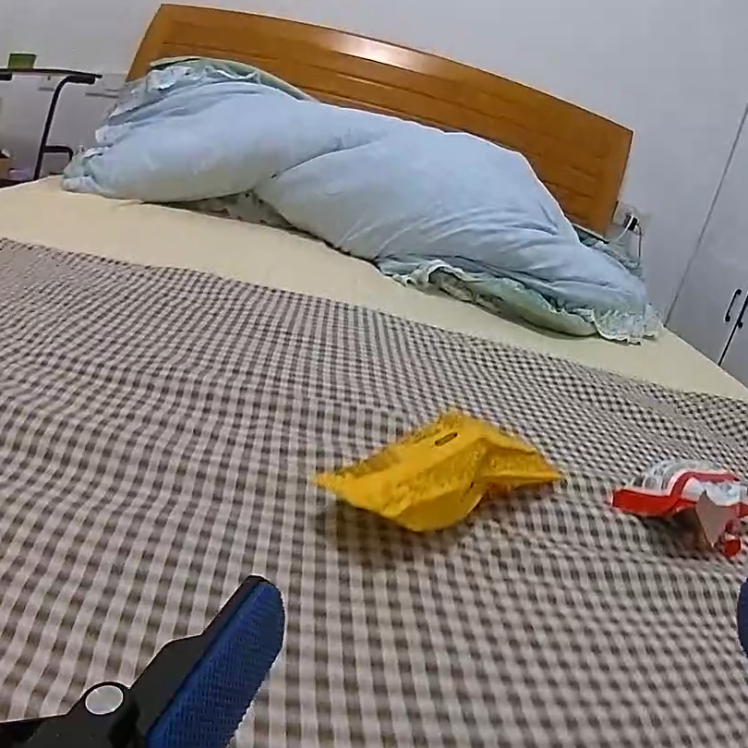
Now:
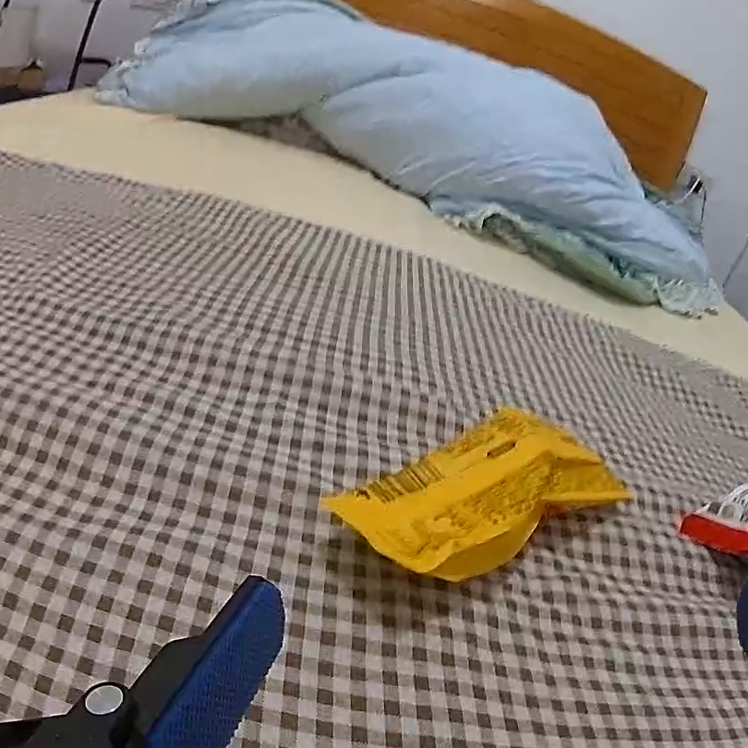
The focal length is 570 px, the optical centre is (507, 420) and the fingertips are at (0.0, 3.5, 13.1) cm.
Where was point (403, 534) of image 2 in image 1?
[373, 496]
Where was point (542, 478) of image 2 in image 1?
[480, 456]
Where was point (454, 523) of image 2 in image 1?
[412, 488]
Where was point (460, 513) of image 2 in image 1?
[415, 482]
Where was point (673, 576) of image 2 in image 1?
[606, 538]
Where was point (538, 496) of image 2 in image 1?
[478, 470]
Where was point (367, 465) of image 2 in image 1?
[343, 464]
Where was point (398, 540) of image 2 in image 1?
[369, 500]
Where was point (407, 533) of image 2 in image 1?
[376, 496]
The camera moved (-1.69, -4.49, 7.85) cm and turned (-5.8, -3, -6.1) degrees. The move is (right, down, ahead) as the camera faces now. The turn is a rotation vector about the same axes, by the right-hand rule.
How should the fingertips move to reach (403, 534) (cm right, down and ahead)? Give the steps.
Match in image 1: (373, 496)
Lens distortion: small
Corrected for the turn = (373, 496) rotated by (5.8, 3, 6.1) degrees = (401, 425)
Parallax in y = 425 - 534 = -109 px
Pixels from centre = 425 - 420 = 5 px
Depth = (focal length × move down - pixels from centre × move ahead) / parallax = (570 × (-4.49) - 5 × 7.85) / (-109) = (-2559.3 - 39.25) / (-109) = -2598.55 / (-109) = 23.8 cm
Right of the camera = (x - centre x) × depth / focal length = (403 - 507) × 23.8 / 570 = -4.3 cm
Down from the camera = (y - centre y) × depth / focal length = (534 - 420) × 23.8 / 570 = 4.8 cm
Offset = (right, down, depth) - fingertips = (-4.3, 4.8, 23.8) - (0.0, 3.5, 13.1) = (-4.3, 1.3, 10.7) cm
Between the fingers? no
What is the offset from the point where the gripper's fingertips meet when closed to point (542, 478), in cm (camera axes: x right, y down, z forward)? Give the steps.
Match in image 1: (480, 456)
Lens distortion: small
Corrected for the turn = (480, 456) rotated by (5.8, 3, 6.1) degrees = (509, 397)
Parallax in y = 397 - 478 = -81 px
Pixels from centre = 397 - 420 = -23 px
Depth = (focal length × move down - pixels from centre × move ahead) / parallax = (570 × (-4.49) - (-23) × 7.85) / (-81) = (-2559.3 - (-180.55)) / (-81) = -2378.75 / (-81) = 29.4 cm
Right of the camera = (x - centre x) × depth / focal length = (542 - 507) × 29.4 / 570 = 1.8 cm
Down from the camera = (y - centre y) × depth / focal length = (478 - 420) × 29.4 / 570 = 3.0 cm
Offset = (right, down, depth) - fingertips = (1.8, 3.0, 29.4) - (0.0, 3.5, 13.1) = (1.8, -0.5, 16.3) cm
Between the fingers? no
